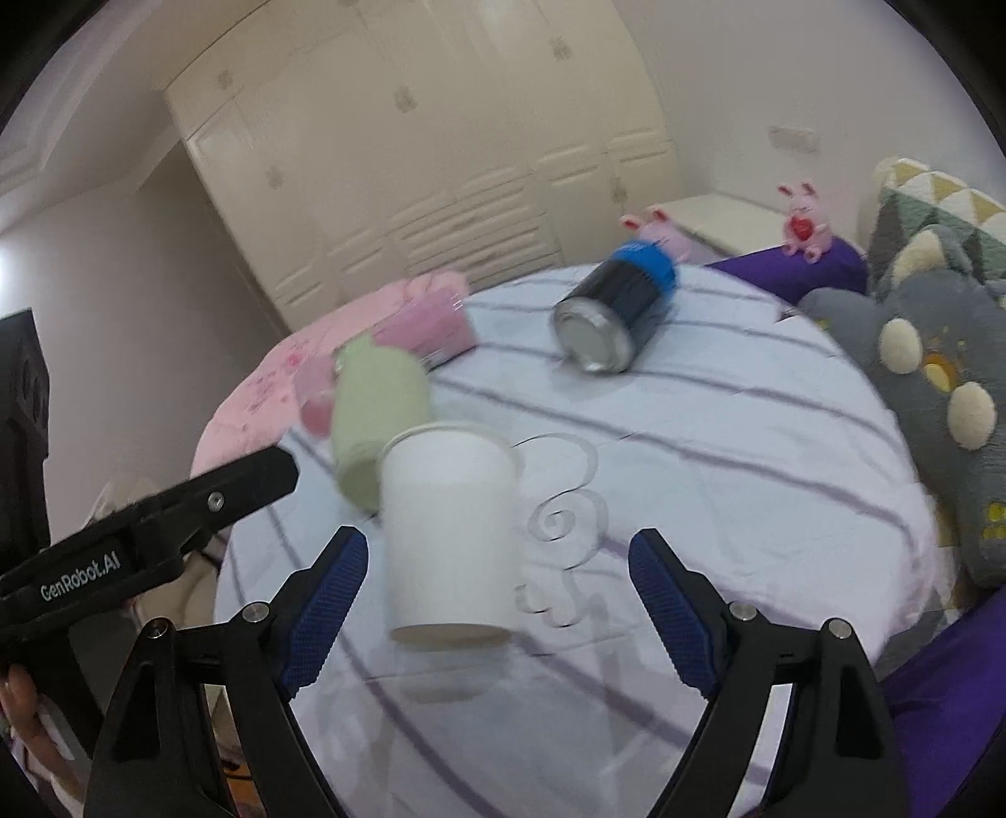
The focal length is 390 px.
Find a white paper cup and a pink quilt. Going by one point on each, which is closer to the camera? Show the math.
White paper cup: at (448, 478), depth ≈ 15.9 cm
Pink quilt: at (256, 416), depth ≈ 92.6 cm
Compare the depths: 15.9 < 92.6
Answer: white paper cup
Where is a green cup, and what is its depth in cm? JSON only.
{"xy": [382, 384], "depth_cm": 25.3}
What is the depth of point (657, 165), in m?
1.521
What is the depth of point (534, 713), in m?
0.125
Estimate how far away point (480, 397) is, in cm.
31.0
